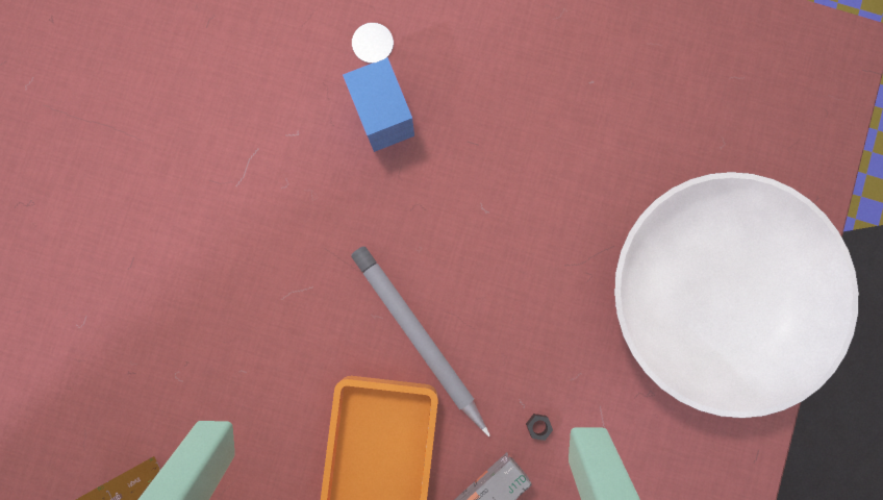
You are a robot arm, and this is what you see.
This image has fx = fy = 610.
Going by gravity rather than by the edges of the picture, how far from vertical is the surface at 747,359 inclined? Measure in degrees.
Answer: 63°
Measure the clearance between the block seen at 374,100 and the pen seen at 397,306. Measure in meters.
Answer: 0.057 m
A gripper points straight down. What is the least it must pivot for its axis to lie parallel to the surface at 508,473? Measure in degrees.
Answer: 89°
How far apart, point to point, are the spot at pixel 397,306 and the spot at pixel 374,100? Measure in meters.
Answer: 0.115 m
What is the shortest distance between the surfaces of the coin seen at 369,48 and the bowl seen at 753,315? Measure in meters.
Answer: 0.175 m
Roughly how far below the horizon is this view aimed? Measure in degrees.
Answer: 85°
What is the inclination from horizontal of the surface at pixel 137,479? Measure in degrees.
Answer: 90°
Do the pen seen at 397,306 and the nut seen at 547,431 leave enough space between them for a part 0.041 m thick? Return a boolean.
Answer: False
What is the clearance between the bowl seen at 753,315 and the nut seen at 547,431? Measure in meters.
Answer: 0.060 m
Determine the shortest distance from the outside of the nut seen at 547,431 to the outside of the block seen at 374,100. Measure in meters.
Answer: 0.177 m
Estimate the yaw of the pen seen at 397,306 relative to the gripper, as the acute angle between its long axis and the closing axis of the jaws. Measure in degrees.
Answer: 53°
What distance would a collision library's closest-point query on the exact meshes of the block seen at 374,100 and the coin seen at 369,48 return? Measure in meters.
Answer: 0.014 m
